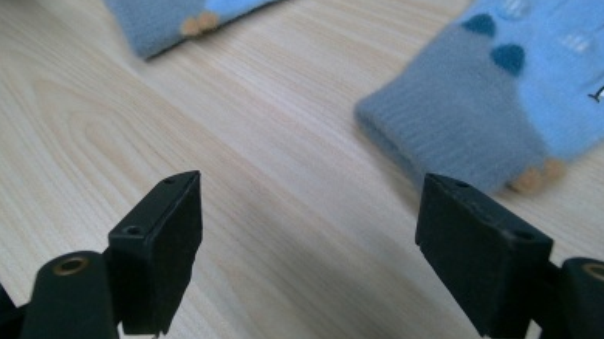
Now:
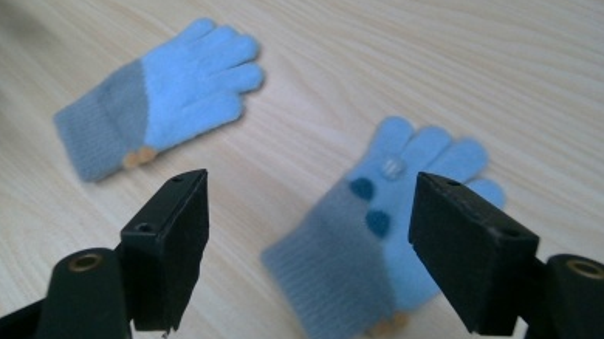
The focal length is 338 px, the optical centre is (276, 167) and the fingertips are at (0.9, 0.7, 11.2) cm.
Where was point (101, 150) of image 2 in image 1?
[155, 18]
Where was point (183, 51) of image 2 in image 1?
out of view
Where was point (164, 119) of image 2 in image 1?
out of view
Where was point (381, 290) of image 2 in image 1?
[523, 134]
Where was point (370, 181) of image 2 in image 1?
[491, 18]
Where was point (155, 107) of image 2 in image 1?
out of view
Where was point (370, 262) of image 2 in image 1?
[503, 105]
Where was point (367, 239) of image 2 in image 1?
[496, 77]
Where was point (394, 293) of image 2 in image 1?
[541, 137]
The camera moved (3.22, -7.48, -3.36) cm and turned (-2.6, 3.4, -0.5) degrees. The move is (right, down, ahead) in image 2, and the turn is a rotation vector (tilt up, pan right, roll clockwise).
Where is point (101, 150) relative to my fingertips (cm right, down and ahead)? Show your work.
Match in image 1: (155, 18)
Lens distortion: small
Corrected for the turn = (155, 18) rotated by (2.6, -3.4, 0.5) degrees = (130, -6)
Shift in y = -6 − 150 = -156 px
Pixels from centre = -6 − 167 = -173 px
Depth = (focal length × move down − pixels from centre × move ahead) / shift = (338 × (-7.48) − (-173) × (-3.36)) / (-156) = (-2528.24 − 581.28) / (-156) = -3109.52 / (-156) = 19.9 cm
Right of the camera = (x − centre x) × depth / focal length = (101 − 276) × 19.9 / 338 = -10.3 cm
Down from the camera = (y − centre y) × depth / focal length = (150 − 167) × 19.9 / 338 = -1.0 cm
From the fingertips = (right, down, depth) − fingertips = (-10.3, -1.0, 19.9) − (0.9, 0.7, 11.2) = (-11.2, -1.7, 8.7) cm
Between the fingers? no
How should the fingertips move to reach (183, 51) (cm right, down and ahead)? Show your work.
Match in image 1: out of view, so can't triangulate
Estimated depth ≈ 22.5 cm
Right of the camera = (x − centre x) × depth / focal length = (183 − 276) × 22.5 / 338 = -6.2 cm
Down from the camera = (y − centre y) × depth / focal length = (51 − 167) × 22.5 / 338 = -7.7 cm
From the fingertips = (right, down, depth) − fingertips = (-6.2, -7.7, 22.5) − (0.9, 0.7, 11.2) = (-7.1, -8.4, 11.3) cm
Between the fingers? no
